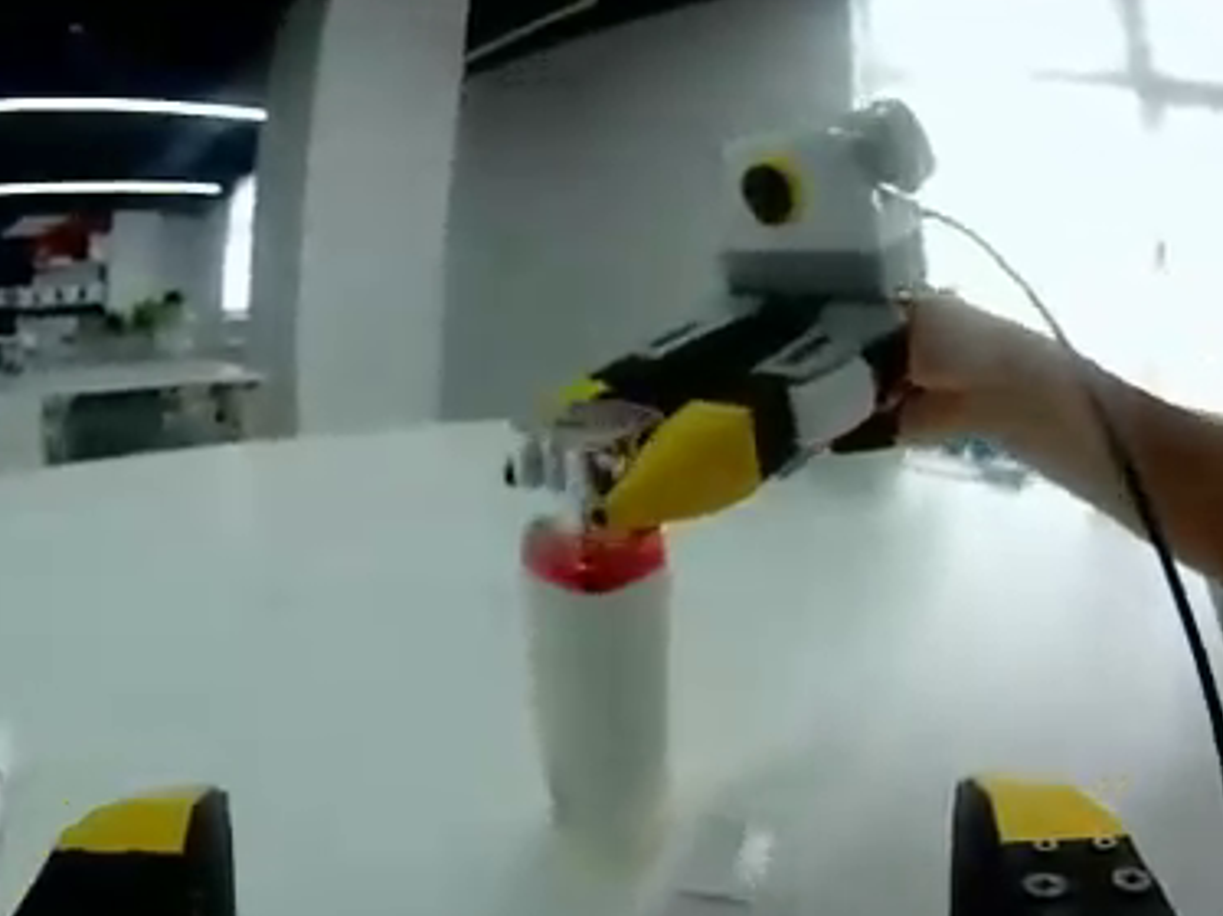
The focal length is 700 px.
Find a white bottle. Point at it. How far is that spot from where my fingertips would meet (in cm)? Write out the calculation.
Where the fingertips would meet: pixel (562, 746), depth ≈ 12.4 cm
White bottle: pixel (593, 587), depth ≈ 21.3 cm
Forward = object depth - fingertip depth = 21.3 - 12.4 = 8.9 cm
Right of the fingertips ≈ 0.8 cm
Down from the fingertips ≈ -1.7 cm
Straight-line distance = √(forward² + right² + down²) = √(8.9² + 0.8² + (-1.7)²) = 9.1 cm
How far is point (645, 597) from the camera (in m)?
0.218
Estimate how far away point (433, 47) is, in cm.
258.3
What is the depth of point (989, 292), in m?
2.059
